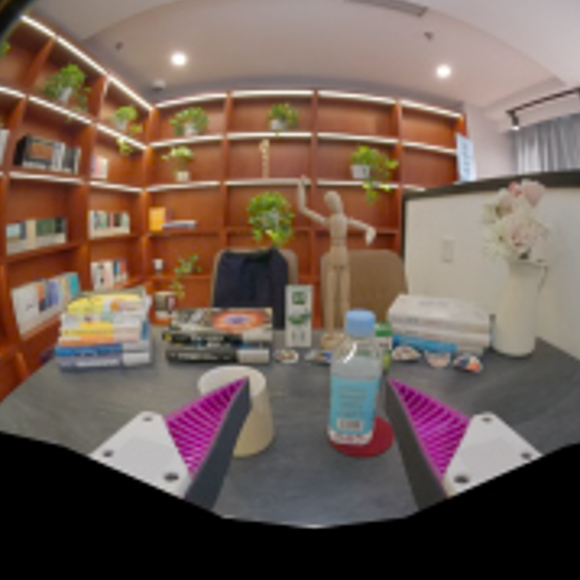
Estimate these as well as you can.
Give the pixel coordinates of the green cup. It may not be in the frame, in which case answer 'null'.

null

Point to a light-coloured cup, then give the depth in meters. It may not be in the frame, in which case answer 'null'.

(257,422), 0.30 meters

Is there a red coaster in view?

Yes

